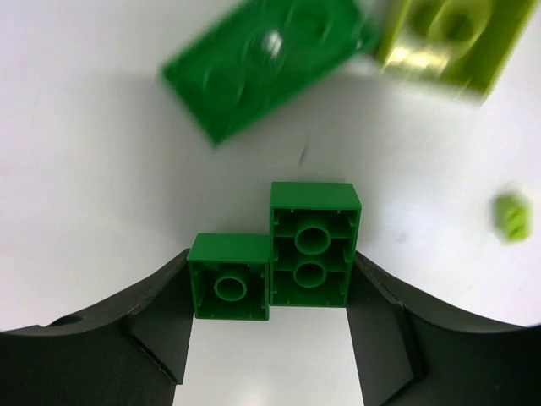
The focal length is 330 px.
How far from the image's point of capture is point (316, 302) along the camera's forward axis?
0.133 meters

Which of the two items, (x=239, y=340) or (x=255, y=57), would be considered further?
(x=239, y=340)

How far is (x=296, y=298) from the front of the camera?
13.4 cm

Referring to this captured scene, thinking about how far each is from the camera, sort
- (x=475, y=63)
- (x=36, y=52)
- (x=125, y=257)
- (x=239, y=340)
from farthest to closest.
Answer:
1. (x=239, y=340)
2. (x=125, y=257)
3. (x=36, y=52)
4. (x=475, y=63)

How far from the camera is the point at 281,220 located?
0.402ft

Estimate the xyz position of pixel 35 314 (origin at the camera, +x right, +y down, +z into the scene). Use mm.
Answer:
(-139, 62, 190)

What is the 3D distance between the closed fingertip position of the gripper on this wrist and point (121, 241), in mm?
72

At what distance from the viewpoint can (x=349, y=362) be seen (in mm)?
188

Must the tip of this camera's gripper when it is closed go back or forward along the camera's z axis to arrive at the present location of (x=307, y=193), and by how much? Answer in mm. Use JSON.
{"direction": "back", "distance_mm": 27}

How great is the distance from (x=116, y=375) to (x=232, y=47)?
3.71 inches

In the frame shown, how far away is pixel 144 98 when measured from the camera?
4.88 inches

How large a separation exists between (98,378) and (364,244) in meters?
0.114

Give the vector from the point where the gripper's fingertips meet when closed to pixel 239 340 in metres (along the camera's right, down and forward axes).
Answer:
(-0.018, 0.053, 0.038)

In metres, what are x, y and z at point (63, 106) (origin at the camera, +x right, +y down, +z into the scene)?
(-0.083, -0.039, 0.128)

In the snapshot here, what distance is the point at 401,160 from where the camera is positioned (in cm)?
12.8

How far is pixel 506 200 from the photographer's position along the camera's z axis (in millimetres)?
130

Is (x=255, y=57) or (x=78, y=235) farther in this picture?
(x=78, y=235)

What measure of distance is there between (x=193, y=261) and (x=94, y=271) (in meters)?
0.078

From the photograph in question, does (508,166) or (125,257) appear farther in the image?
(125,257)

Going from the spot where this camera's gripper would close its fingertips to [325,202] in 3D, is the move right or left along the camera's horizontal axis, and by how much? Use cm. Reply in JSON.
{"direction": "right", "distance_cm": 2.0}

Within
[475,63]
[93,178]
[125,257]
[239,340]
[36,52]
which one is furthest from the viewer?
[239,340]

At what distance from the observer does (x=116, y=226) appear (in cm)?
15.4

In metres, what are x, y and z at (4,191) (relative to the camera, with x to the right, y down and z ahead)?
(-0.124, -0.007, 0.149)

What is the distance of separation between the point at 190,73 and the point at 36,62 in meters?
0.061

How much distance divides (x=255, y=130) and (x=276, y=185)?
2.2 centimetres

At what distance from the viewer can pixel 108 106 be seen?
0.126 m
